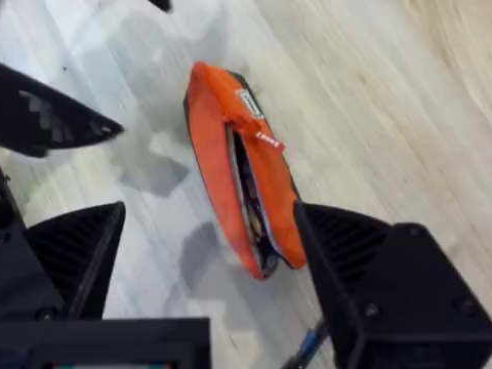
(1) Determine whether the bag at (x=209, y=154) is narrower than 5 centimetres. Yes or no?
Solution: no
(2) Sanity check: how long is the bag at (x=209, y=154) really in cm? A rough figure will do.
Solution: 22 centimetres
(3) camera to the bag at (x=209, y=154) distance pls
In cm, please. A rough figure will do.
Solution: 37 centimetres
